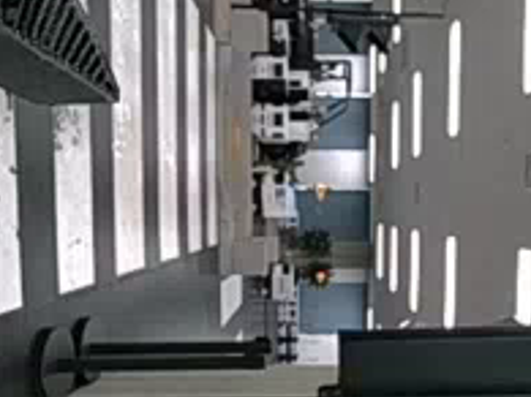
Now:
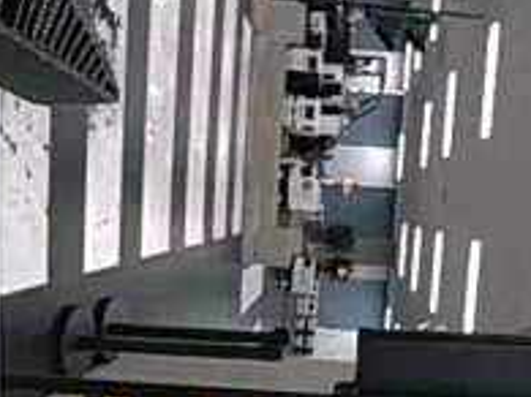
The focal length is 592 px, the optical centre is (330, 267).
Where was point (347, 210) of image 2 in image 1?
[322, 215]
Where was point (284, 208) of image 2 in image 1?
[259, 216]
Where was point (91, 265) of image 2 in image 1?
[66, 285]
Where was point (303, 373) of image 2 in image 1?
[287, 379]
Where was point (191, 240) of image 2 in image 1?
[167, 255]
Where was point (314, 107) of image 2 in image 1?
[282, 114]
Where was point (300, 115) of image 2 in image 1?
[269, 123]
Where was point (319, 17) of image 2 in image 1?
[282, 25]
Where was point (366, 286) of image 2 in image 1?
[345, 290]
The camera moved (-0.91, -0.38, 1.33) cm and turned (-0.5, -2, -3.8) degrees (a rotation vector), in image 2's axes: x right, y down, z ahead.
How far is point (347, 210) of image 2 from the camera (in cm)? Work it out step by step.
Match in image 1: (322, 215)
Lens distortion: small
Without the rotation = (322, 215) rotated by (0.5, 2, 3.8) degrees = (346, 210)
Disparity in x = 346 − 347 = -1 px, too small to triangulate
Depth by eye ≈ 1141.9 cm
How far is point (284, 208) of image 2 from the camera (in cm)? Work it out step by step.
Match in image 1: (259, 216)
Lens distortion: small
Without the rotation = (259, 216) rotated by (0.5, 2, 3.8) degrees = (284, 207)
Disparity in y = 207 − 208 = -1 px, too small to triangulate
Depth by eye ≈ 962.2 cm
